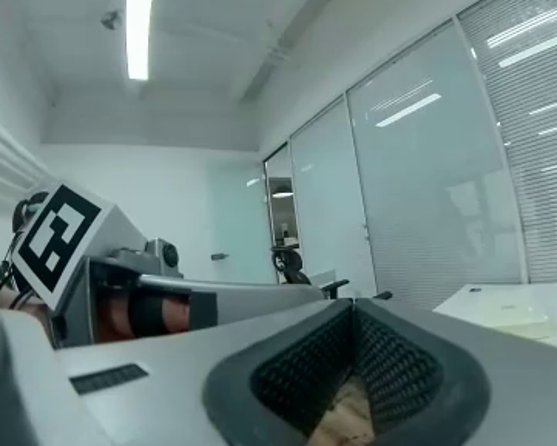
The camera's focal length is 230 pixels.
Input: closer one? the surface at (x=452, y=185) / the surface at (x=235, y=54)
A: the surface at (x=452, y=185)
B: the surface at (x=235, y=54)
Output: A
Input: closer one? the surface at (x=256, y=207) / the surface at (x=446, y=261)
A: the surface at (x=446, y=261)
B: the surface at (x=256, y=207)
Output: A
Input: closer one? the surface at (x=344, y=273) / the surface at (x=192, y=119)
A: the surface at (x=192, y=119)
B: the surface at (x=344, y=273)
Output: B
